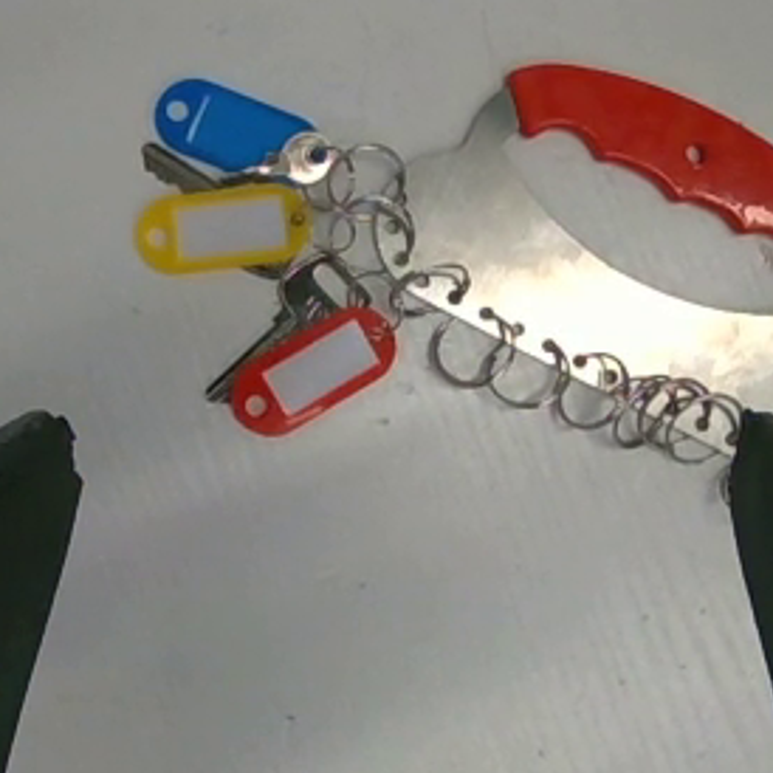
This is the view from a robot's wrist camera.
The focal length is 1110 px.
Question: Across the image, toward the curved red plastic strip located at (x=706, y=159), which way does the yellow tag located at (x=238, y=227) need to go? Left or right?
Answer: right

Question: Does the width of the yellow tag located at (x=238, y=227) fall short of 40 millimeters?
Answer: yes

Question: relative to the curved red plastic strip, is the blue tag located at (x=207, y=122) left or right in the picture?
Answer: left

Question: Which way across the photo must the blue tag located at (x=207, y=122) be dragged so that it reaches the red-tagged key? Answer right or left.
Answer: right

